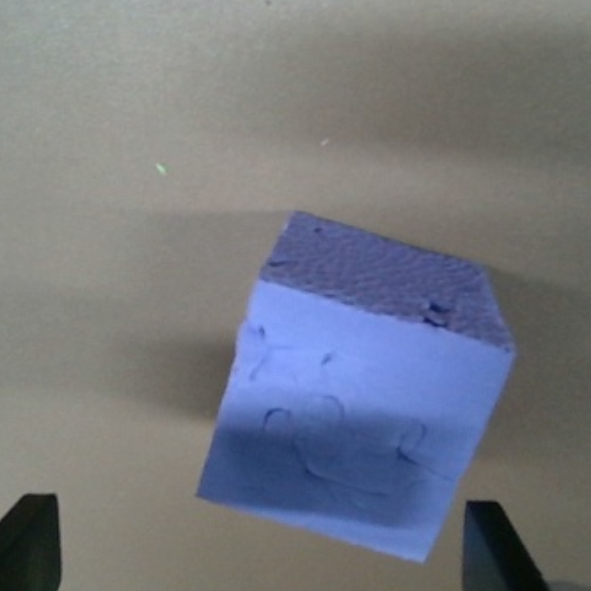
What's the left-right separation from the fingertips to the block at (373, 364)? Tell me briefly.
Estimate: 2.6 centimeters to the right.

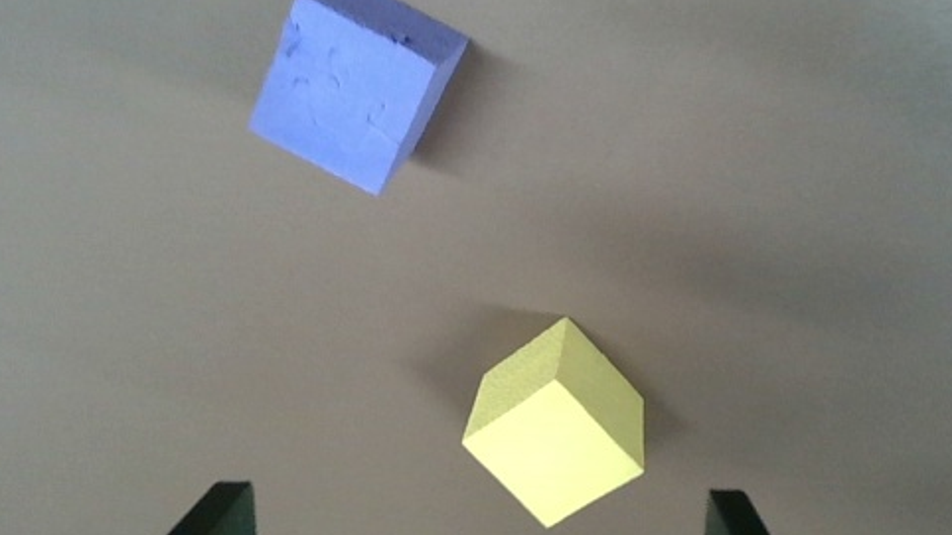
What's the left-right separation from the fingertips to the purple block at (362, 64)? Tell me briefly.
Estimate: 5.3 centimeters to the left.

